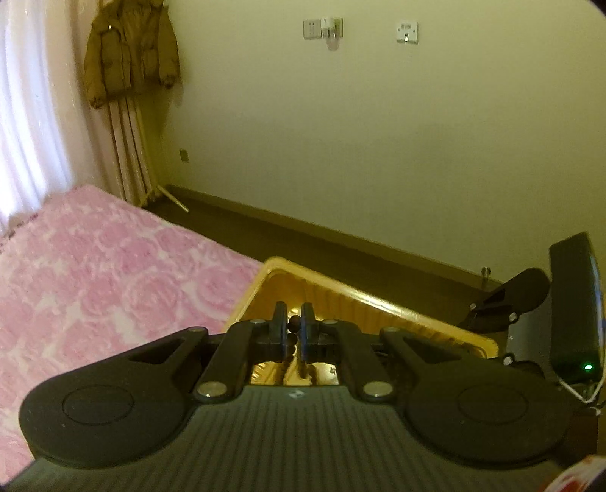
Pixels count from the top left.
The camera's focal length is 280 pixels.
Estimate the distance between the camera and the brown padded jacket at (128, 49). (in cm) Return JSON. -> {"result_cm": 114.4}
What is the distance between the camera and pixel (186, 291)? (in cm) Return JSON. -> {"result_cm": 45.4}
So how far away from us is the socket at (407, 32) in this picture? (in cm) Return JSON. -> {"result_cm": 78.1}
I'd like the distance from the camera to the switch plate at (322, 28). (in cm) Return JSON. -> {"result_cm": 89.0}
